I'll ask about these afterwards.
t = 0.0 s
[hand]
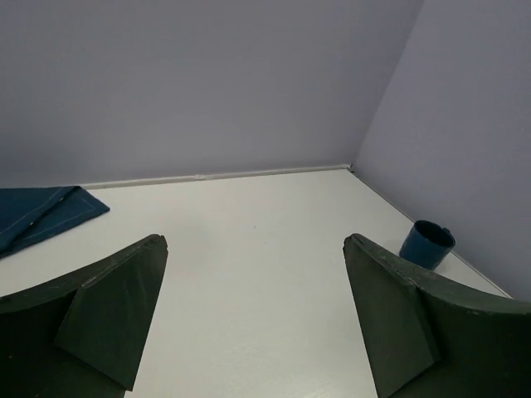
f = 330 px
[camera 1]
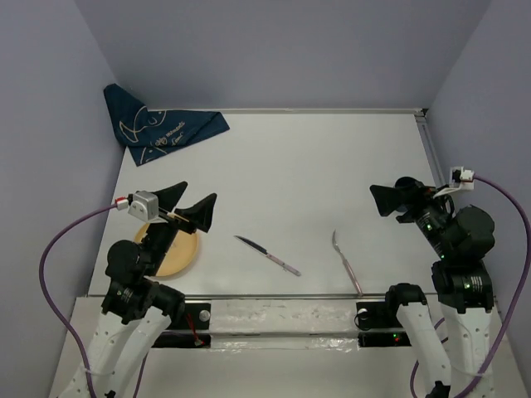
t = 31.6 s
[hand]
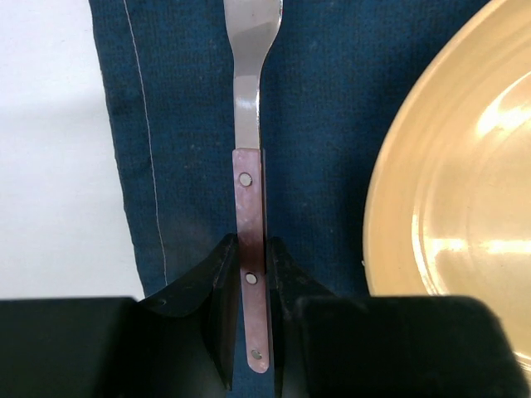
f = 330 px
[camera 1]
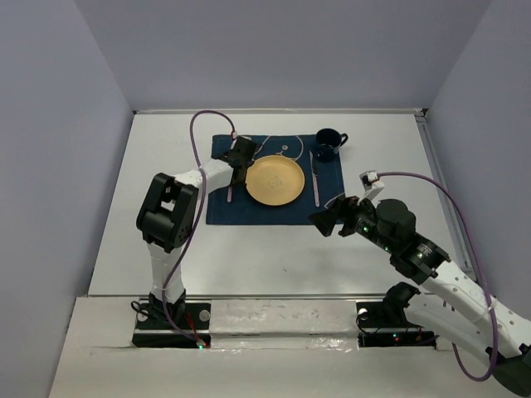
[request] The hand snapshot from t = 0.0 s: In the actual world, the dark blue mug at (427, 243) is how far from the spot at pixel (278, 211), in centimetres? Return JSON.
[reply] {"estimate_cm": 31.9}
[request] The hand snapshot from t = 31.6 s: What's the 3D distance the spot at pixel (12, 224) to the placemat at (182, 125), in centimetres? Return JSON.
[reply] {"estimate_cm": 13.5}
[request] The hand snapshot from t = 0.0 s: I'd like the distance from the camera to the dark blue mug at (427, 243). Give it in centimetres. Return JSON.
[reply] {"estimate_cm": 65.6}
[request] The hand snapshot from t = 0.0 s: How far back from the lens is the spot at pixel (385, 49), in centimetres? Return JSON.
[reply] {"estimate_cm": 87.4}
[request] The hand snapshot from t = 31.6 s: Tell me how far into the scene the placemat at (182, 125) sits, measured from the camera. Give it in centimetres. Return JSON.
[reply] {"estimate_cm": 15.5}
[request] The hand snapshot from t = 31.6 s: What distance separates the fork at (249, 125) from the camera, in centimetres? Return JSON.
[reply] {"estimate_cm": 12.5}
